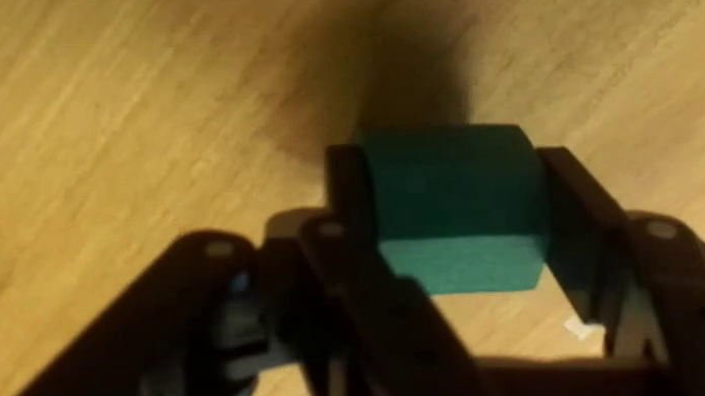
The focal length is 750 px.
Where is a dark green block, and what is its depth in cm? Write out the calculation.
Position in the image: (459, 196)
Opposite edges: (451, 127), (457, 292)
Span in the image = √((457 − 451)² + (292 − 127)²) = 165 px
Real span ≈ 3.6 cm
Depth = focal length × real span / span in the image = 750 × 3.6 / 165 = 16.4 cm
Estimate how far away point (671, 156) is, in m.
0.215
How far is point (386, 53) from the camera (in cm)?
17.5
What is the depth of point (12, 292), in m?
0.186
